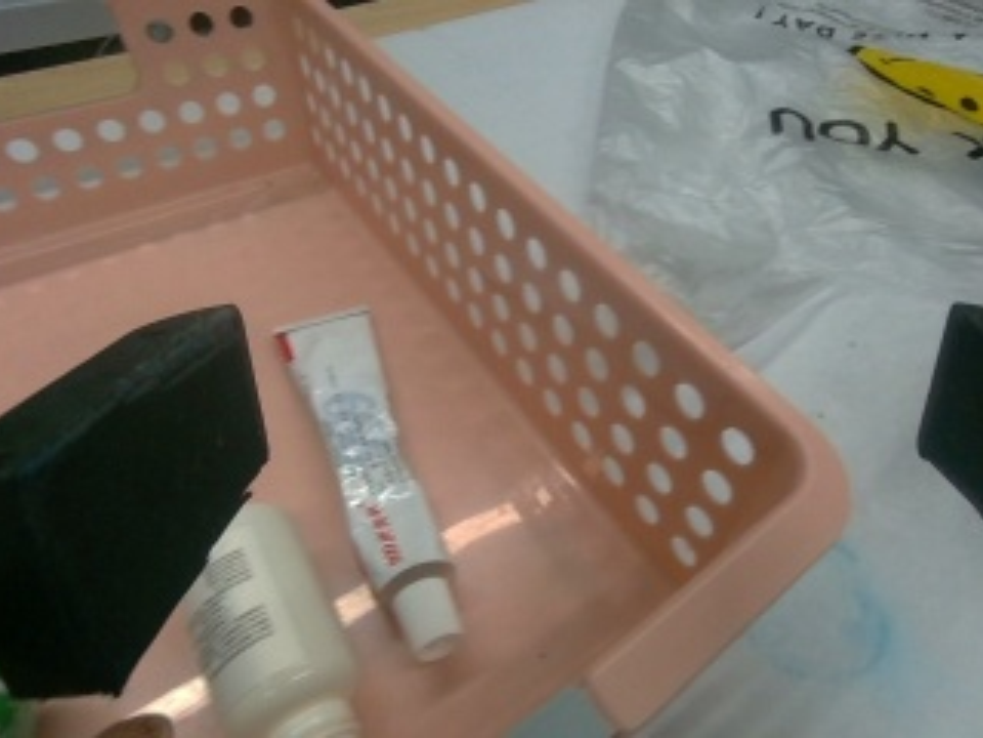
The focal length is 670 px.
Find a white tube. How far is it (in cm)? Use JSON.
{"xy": [370, 475], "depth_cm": 19.1}
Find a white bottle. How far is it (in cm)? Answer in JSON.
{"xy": [268, 631], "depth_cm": 14.9}
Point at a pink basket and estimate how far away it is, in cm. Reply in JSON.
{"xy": [631, 401], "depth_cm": 17.0}
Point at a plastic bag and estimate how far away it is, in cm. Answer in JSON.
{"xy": [969, 170], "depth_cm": 34.4}
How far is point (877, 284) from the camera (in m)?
0.28
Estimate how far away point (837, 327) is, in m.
0.27
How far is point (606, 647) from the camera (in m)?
0.18
